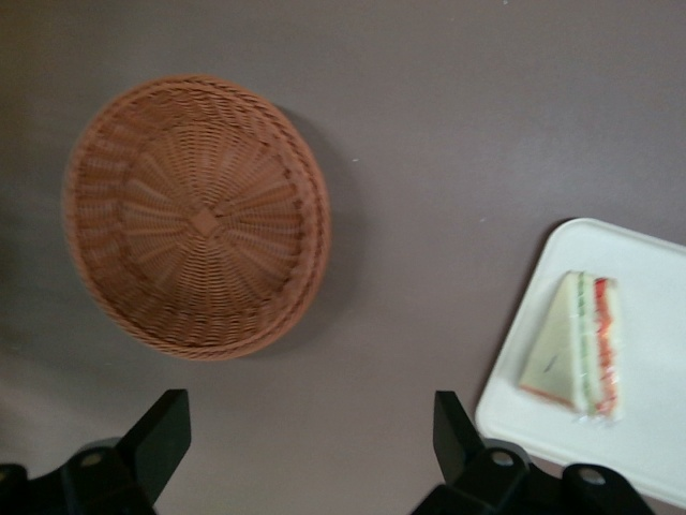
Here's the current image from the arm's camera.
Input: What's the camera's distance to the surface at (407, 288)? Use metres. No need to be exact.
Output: about 0.46 m
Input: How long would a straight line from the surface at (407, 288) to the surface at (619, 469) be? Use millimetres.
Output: about 314 mm
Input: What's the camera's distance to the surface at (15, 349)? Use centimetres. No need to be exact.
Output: about 55 cm
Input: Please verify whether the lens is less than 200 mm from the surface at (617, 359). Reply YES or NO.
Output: NO
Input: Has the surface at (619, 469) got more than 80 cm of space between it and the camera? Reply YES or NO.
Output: NO
